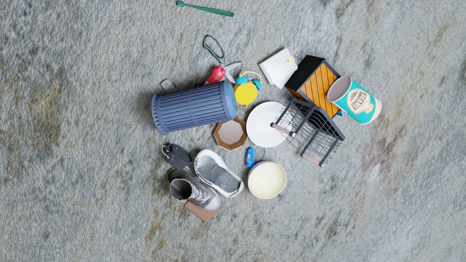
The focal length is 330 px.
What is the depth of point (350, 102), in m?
1.037
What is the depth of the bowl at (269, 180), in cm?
127.9
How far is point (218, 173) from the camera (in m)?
1.210
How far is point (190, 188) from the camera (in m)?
1.160
